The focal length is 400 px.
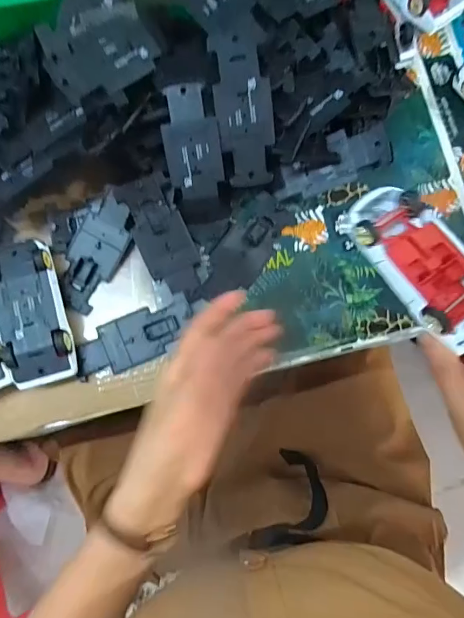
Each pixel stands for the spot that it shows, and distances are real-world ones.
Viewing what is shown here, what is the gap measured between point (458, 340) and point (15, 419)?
38.0cm

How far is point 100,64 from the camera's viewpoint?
0.334 m

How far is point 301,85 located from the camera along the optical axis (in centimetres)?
37.9

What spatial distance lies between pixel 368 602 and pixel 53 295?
32.2 cm

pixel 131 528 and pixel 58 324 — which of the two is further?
pixel 58 324

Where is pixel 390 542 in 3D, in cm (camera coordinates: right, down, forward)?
(16.4, 24.3, 41.7)

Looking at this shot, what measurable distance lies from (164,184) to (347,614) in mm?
342

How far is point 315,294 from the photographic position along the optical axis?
1.307 ft

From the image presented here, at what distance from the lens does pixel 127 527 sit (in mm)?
271

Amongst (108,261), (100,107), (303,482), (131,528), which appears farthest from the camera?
(303,482)

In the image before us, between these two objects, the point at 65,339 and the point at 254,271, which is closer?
the point at 65,339

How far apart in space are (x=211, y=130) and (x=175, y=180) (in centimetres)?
5.4

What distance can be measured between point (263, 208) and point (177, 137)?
10.4cm

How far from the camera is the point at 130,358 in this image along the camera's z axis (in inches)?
15.01

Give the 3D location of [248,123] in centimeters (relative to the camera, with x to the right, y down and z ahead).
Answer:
(1.4, -16.3, 35.3)

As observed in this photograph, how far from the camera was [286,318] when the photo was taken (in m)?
0.395

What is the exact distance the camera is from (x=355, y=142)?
368 mm

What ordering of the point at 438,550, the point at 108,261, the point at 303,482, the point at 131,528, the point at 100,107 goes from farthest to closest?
the point at 438,550, the point at 303,482, the point at 108,261, the point at 100,107, the point at 131,528

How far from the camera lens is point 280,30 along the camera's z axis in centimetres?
35.0

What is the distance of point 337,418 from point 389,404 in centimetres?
7.7

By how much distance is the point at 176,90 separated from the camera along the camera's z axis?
34.0 cm

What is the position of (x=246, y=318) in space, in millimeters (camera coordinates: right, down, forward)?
(12, 8, 318)

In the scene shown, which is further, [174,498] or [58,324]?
[58,324]
